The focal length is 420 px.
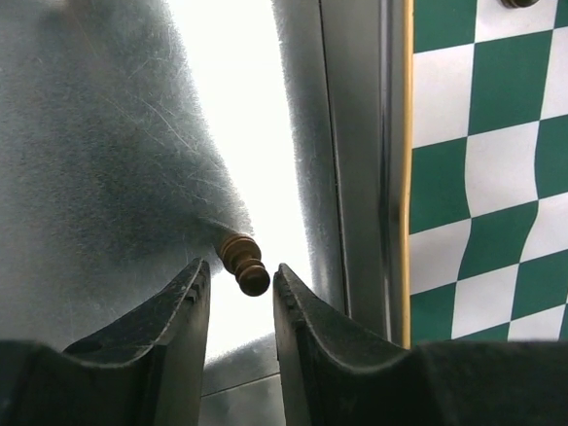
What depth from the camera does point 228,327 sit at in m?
0.179

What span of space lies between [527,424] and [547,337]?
26.5cm

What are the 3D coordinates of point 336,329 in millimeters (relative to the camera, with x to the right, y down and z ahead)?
(10, 24, 87)

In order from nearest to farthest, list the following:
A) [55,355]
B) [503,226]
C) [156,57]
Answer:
[55,355] → [156,57] → [503,226]

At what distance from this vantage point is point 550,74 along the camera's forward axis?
0.187m

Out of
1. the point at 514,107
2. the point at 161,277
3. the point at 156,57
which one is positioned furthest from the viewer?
the point at 514,107

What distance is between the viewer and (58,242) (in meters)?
0.144

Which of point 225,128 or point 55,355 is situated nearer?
point 55,355

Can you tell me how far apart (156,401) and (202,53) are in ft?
0.360

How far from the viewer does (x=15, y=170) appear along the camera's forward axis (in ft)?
0.430

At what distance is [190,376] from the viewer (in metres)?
0.105

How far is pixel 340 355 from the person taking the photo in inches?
2.76

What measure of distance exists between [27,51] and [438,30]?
0.469 ft

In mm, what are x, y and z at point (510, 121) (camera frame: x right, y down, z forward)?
(96, -39, 189)

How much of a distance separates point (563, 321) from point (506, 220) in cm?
9.3

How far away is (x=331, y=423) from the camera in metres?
0.059

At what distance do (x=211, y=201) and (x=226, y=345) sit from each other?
0.222 ft

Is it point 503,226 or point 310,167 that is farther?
point 503,226

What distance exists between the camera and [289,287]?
0.378 feet

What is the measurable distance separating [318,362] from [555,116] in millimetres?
185

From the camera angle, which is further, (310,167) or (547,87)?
(547,87)

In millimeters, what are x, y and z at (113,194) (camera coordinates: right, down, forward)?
(-60, -7, 144)

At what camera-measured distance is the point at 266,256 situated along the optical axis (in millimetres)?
173
